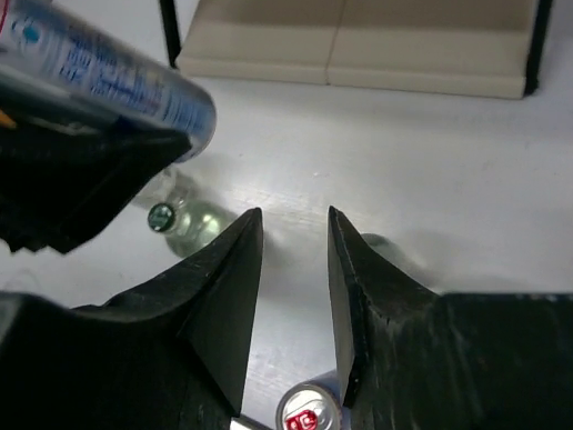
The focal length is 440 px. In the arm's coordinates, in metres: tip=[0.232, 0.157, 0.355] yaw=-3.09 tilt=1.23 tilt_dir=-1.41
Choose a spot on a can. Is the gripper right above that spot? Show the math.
Can: pixel (22, 51)
Going straight down, the gripper lands at: (405, 288)
Offset right in the image ~ -0.103 m
Offset up in the image ~ 0.067 m
Image right, in the arm's axes = (cos(yaw), sin(yaw)) = (cos(-3.09), sin(-3.09)) = (-0.999, -0.052)
Image up, in the arm's axes = (-sin(yaw), cos(yaw)) = (0.052, -0.999)
Move = offset right * image right + offset up * image up = -0.103 * (-0.999, -0.052) + 0.067 * (0.052, -0.999) = (0.106, -0.062) m
Target = tip + move = (0.232, 0.157) + (0.106, -0.062) = (0.338, 0.095) m
Distance to move = sqrt(0.106**2 + (-0.062)**2) = 0.123 m
Lined up (within 0.02 m)? 0.123 >= 0.02, so no
